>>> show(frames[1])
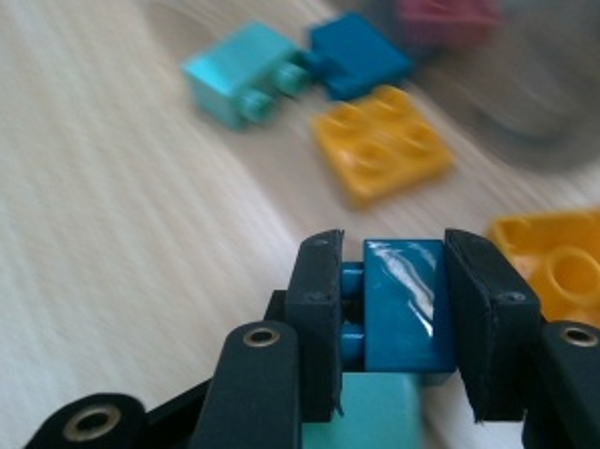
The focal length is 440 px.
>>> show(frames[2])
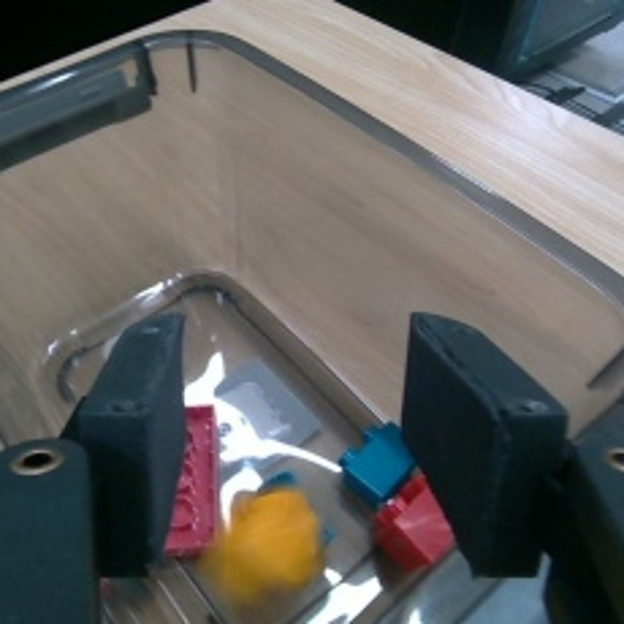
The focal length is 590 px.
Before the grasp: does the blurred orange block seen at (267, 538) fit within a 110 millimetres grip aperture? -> yes
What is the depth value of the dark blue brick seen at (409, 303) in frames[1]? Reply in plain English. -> It's 81 millimetres away.
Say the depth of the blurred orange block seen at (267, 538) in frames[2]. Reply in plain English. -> Maybe 228 millimetres.
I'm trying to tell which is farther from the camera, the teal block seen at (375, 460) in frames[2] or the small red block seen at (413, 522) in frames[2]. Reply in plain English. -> It's the teal block.
